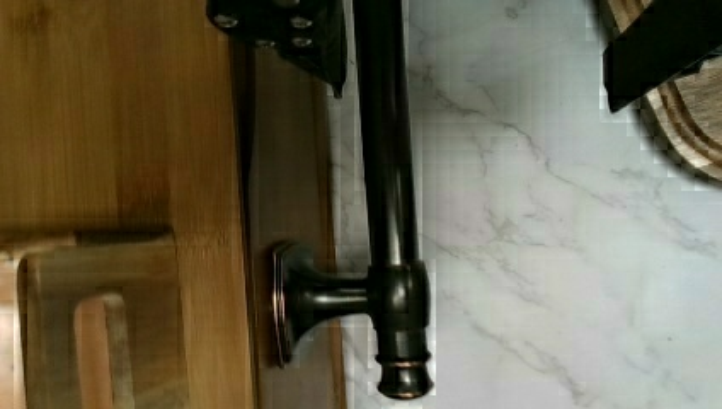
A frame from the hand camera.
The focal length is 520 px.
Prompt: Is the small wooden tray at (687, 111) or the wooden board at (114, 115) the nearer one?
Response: The wooden board is nearer.

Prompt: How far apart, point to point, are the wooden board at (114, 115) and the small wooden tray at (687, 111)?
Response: Approximately 26.2 centimeters.

